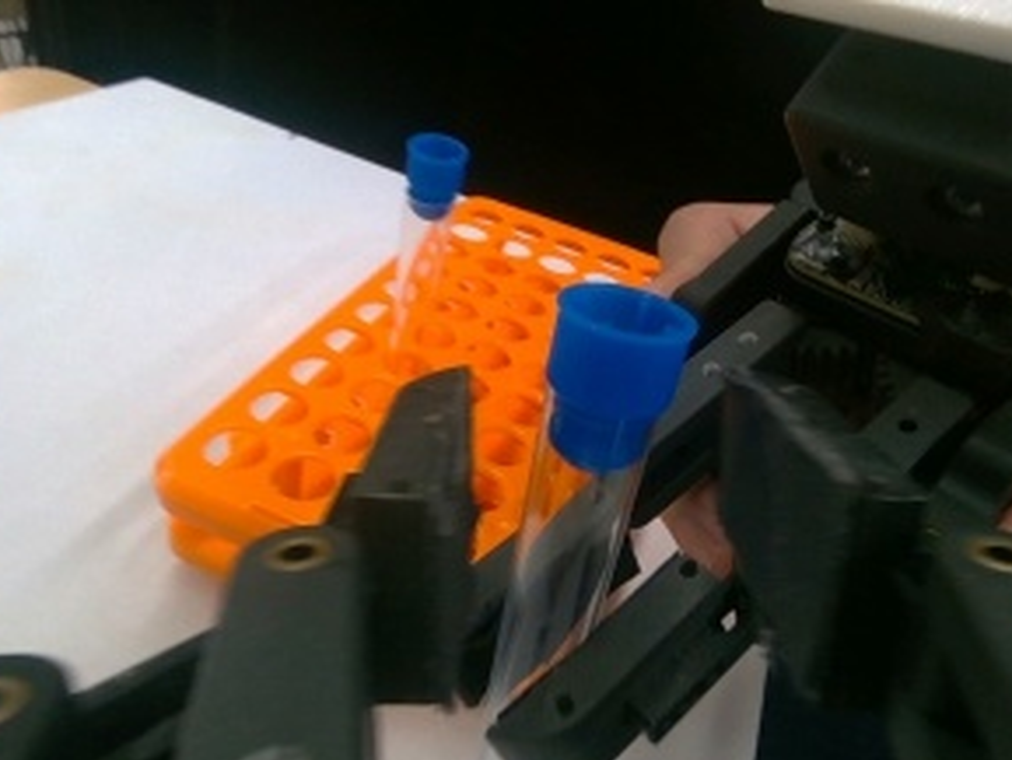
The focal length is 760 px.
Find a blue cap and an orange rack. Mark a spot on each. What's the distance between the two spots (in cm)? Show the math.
Blue cap: at (621, 337), depth ≈ 8.3 cm
Orange rack: at (250, 471), depth ≈ 21.5 cm
Difference in the image plane ≈ 9.1 cm
Depth difference = 21.5 - 8.3 = 13.2 cm
Straight-line distance = √(difference in the image plane² + depth difference²) = √(9.1² + 13.2²) = 16.0 cm
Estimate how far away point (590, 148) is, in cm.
105.0
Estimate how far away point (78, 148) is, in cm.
44.4
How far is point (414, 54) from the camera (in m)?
1.105
